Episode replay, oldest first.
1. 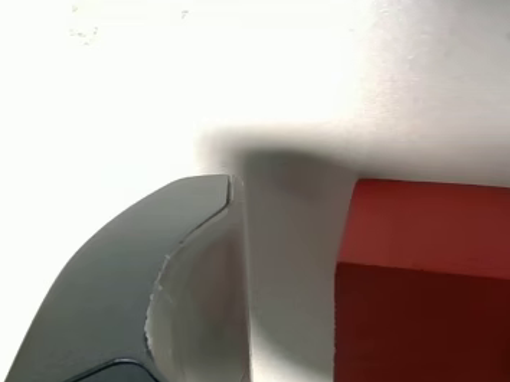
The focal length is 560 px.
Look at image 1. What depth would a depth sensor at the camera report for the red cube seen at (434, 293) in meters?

0.113

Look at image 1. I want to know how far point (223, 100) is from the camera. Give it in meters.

0.153

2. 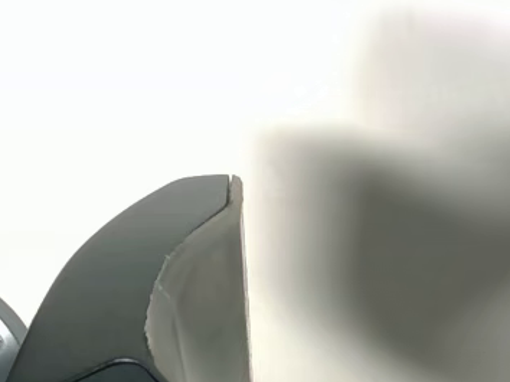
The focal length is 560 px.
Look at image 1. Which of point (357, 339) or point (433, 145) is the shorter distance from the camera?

point (357, 339)

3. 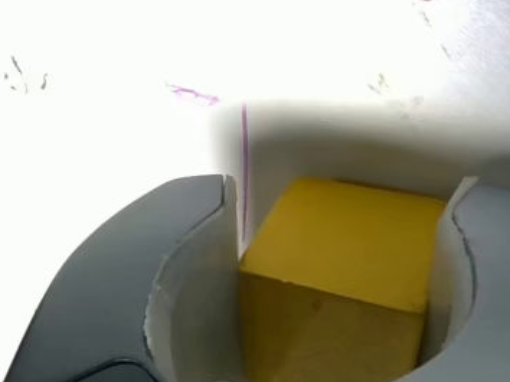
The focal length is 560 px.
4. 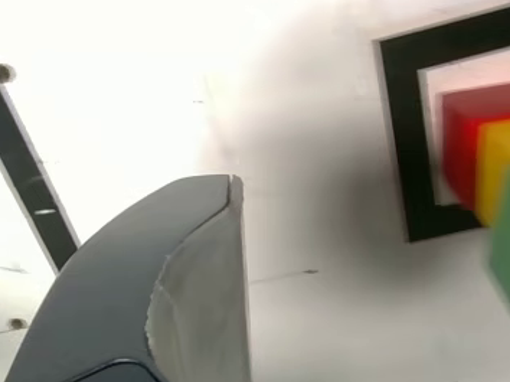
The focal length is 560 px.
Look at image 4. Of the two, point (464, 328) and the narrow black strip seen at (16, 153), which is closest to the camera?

narrow black strip seen at (16, 153)

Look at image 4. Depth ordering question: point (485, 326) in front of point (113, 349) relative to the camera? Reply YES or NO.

NO

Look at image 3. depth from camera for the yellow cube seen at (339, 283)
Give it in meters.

0.110

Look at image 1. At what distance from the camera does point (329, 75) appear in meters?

0.143

